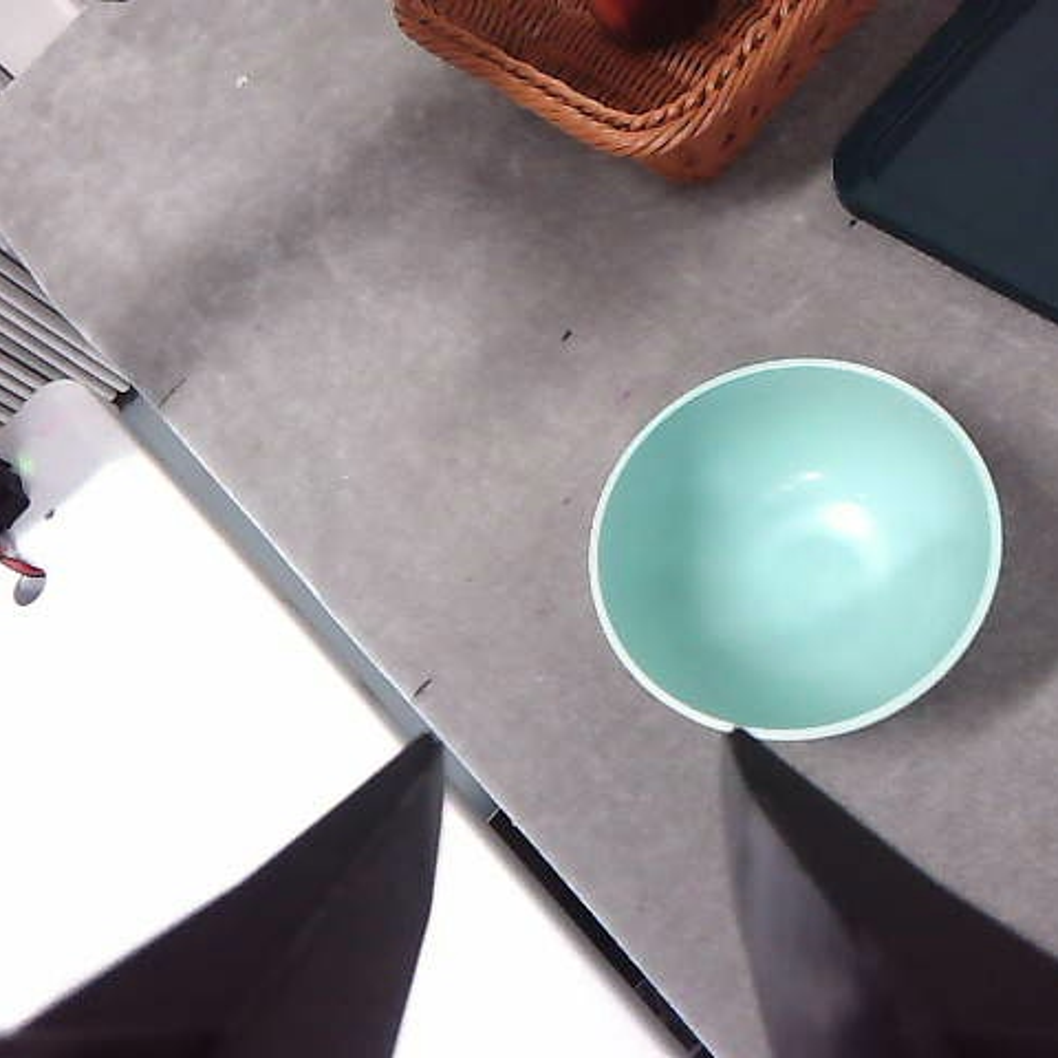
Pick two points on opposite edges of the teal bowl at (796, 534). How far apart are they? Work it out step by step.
Physical size: about 11.6 cm
Edges: (591, 548), (999, 548)
Size in the image = 999 - 591 = 408 px
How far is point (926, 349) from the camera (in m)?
0.359
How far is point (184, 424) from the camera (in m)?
0.482
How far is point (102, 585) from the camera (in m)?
0.461
